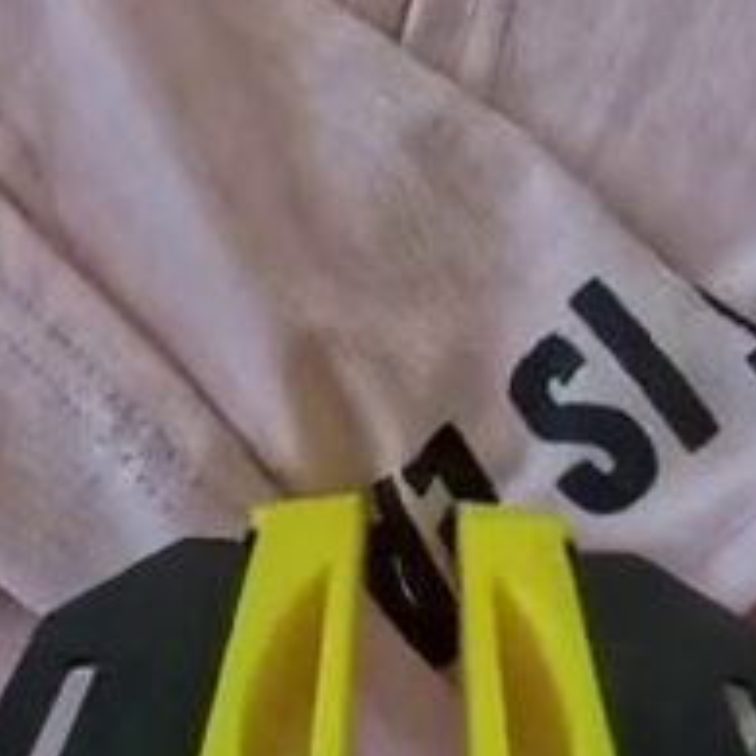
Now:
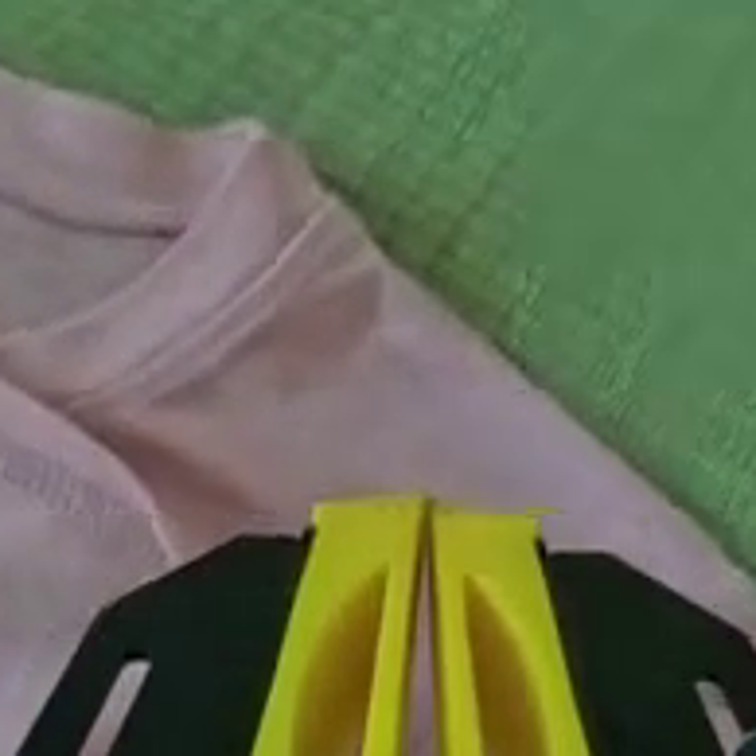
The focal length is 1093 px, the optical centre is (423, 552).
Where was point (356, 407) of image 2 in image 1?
out of view
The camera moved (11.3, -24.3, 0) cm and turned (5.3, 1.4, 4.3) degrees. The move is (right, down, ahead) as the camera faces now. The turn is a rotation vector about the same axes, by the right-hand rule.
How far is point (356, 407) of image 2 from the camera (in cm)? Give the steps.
In image 1: out of view, so can't triangulate
Depth ≈ 34.8 cm
